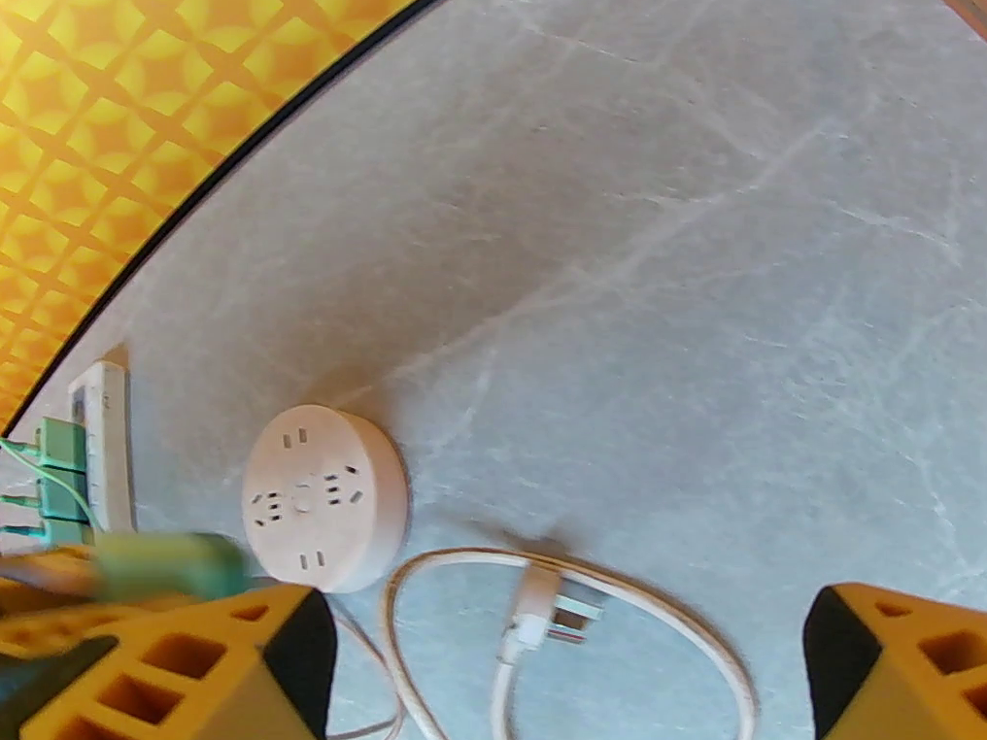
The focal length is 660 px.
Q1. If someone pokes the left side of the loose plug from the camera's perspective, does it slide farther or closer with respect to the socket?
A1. farther

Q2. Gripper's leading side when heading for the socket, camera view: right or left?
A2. left

